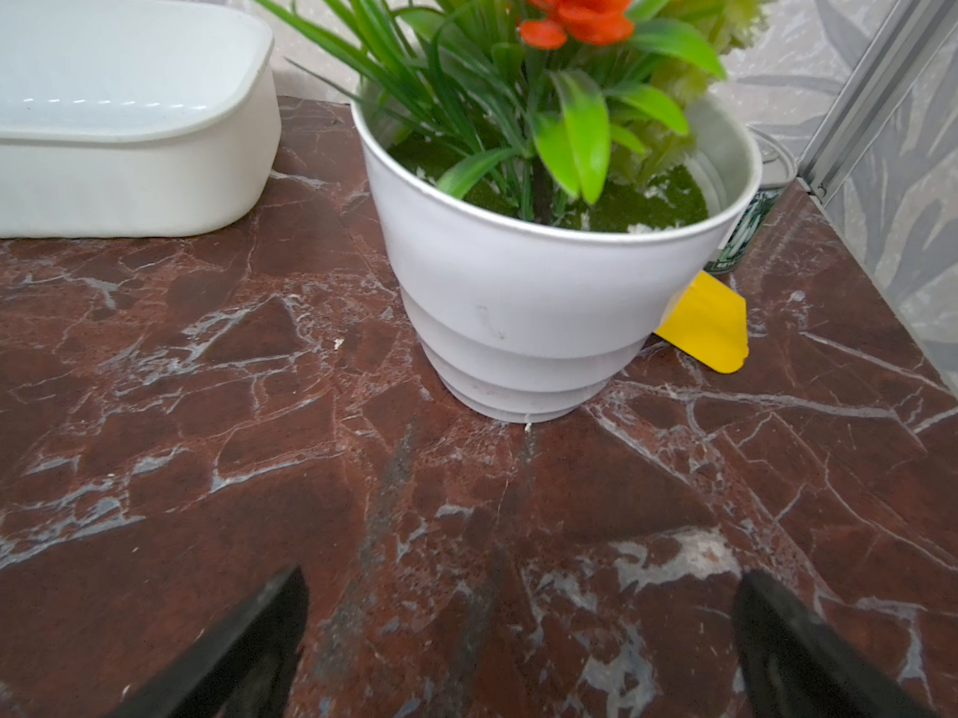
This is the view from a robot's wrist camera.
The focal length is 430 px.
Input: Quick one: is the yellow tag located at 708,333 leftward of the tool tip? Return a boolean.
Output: false
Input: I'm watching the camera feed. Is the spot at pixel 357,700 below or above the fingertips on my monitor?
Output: In the picture, the spot at pixel 357,700 is below the fingertips.
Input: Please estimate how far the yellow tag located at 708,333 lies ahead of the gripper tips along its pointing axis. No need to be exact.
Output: It's 16 cm.
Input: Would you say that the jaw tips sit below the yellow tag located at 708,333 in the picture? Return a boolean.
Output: True.
